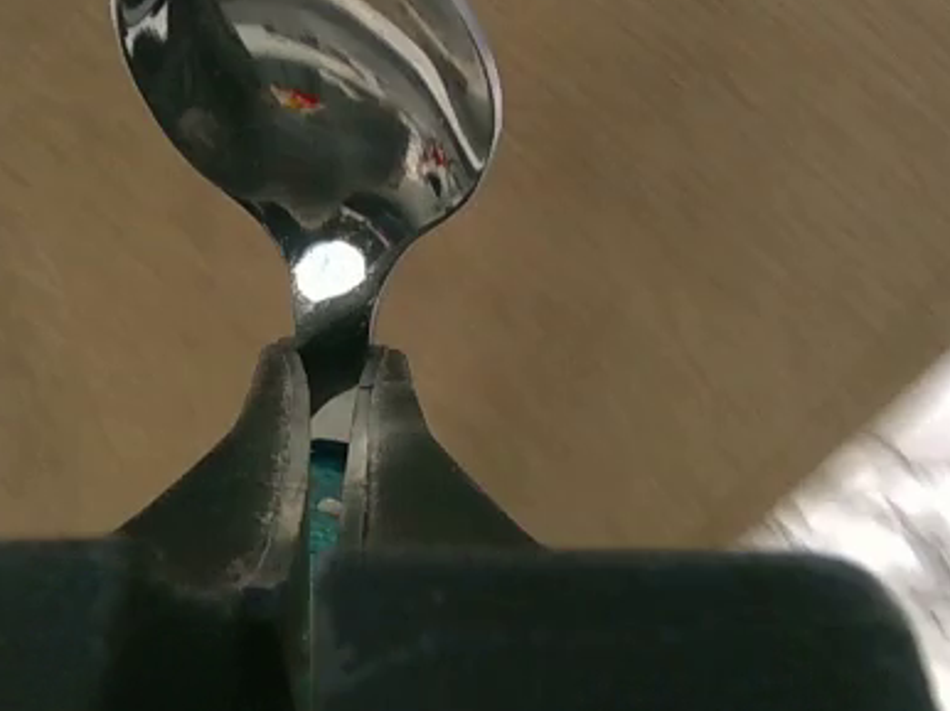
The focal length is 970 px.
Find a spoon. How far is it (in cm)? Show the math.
Position in the image: (306, 50)
Opposite edges: (192, 165), (470, 10)
Apparent span = √((470 - 192)² + (165 - 10)²) = 318 px
True span ≈ 4.2 cm
Distance = focal length · true span / apparent span = 970 · 4.2 / 318 = 12.8 cm
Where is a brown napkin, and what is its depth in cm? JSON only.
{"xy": [818, 13], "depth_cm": 21.0}
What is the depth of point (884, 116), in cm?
21.5
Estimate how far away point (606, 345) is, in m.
0.242
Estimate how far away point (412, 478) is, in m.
0.092
